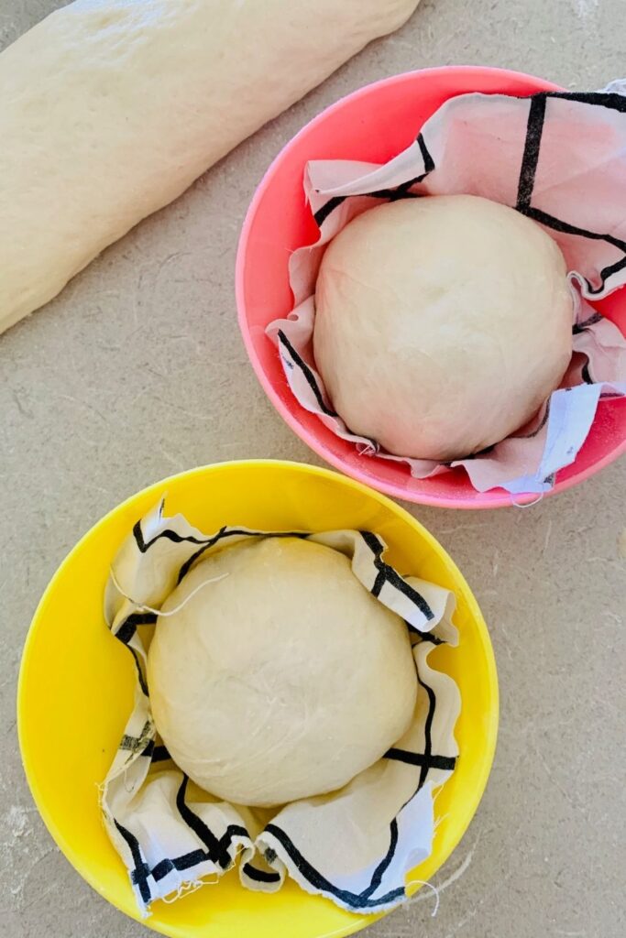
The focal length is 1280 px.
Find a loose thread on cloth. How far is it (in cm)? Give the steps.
Pixel: (158, 611)
Opposite edges: (120, 594), (228, 575)
Size in the image = √((228 - 120)² + (594 - 575)²) = 110 px
Physical size ≈ 4.6 cm
Depth = focal length × physical size / size in the image = 1280 × 4.6 / 110 = 53.5 cm
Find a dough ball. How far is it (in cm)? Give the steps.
Pixel: (278, 674)
Opposite edges: (161, 735), (394, 615)
Size in the image = √((394 - 161)² + (735 - 615)²) = 262 px
Physical size ≈ 10.9 cm
Depth = focal length × physical size / size in the image = 1280 × 10.9 / 262 = 53.3 cm
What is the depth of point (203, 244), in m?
0.61
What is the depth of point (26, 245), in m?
0.57
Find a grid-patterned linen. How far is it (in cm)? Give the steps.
Pixel: (299, 828)
Opposite edges: (129, 536), (386, 907)
Size in the image = √((386 - 129)² + (907 - 536)²) = 451 px
Physical size ≈ 18.8 cm
Depth = focal length × physical size / size in the image = 1280 × 18.8 / 451 = 53.4 cm
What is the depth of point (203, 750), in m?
0.53
